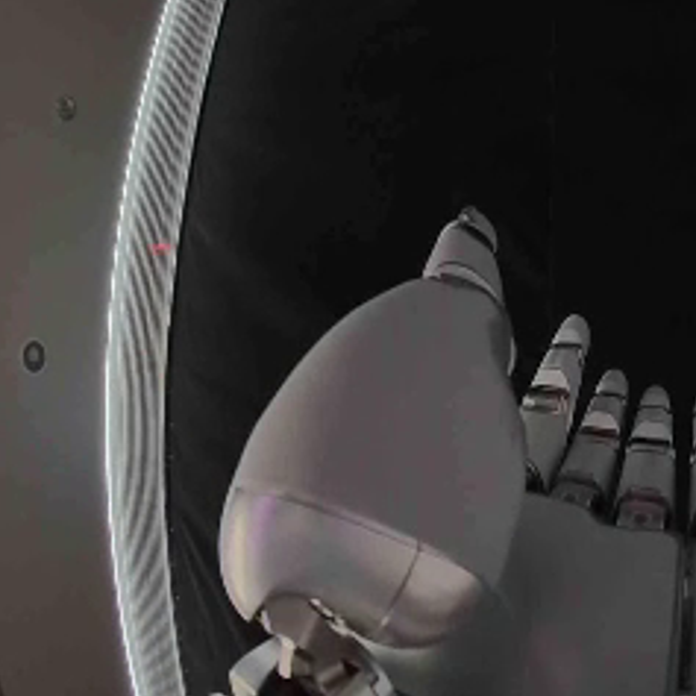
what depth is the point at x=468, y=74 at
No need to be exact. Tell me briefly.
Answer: The point at x=468, y=74 appears at a camera distance of 62 cm.
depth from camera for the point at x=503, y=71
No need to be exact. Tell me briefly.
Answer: The estimated depth of the point at x=503, y=71 from the camera is 58 cm.
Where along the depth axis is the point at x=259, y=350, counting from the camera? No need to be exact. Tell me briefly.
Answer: The camera sees the point at x=259, y=350 at a depth of 104 cm.
